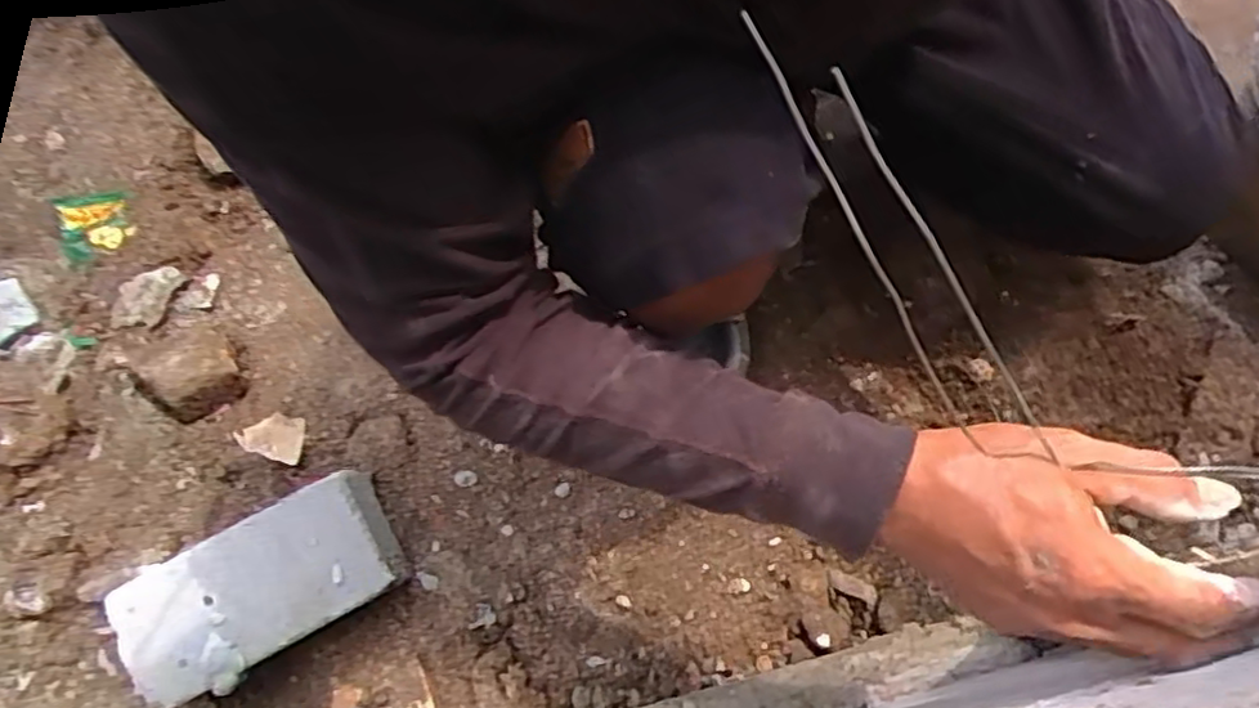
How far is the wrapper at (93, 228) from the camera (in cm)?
79.1
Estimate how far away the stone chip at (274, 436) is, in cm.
69.6
